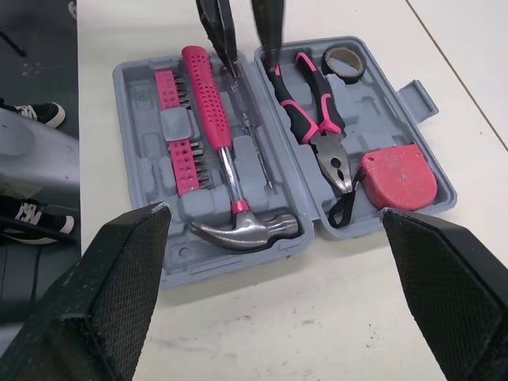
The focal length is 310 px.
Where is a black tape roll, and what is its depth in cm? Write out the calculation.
Location: (341, 53)
Edges: (323, 55), (364, 73)
Apparent size = sqrt((364 - 323)**2 + (73 - 55)**2) = 45 px
Real size ~ 4.4 cm
Distance = focal length * real size / apparent size = 310 * 4.4 / 45 = 30.3 cm
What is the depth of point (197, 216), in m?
0.22
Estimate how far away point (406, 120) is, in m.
0.28
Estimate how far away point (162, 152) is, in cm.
25.1
